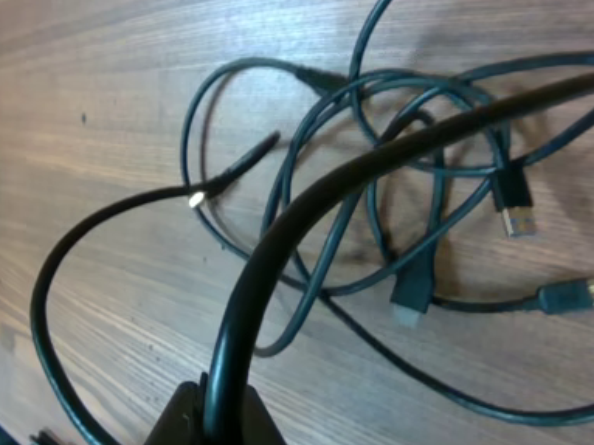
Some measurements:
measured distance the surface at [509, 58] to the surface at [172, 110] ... 24.4 cm
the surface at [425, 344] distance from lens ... 31.3 cm
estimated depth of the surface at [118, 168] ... 44.9 cm
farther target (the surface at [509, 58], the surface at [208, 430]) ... the surface at [509, 58]
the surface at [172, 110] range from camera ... 39.9 cm
